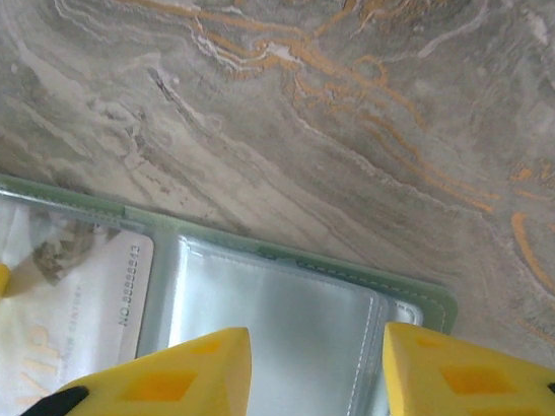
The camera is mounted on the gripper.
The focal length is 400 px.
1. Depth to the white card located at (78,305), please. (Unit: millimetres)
121 millimeters
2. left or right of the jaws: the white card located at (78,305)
Left
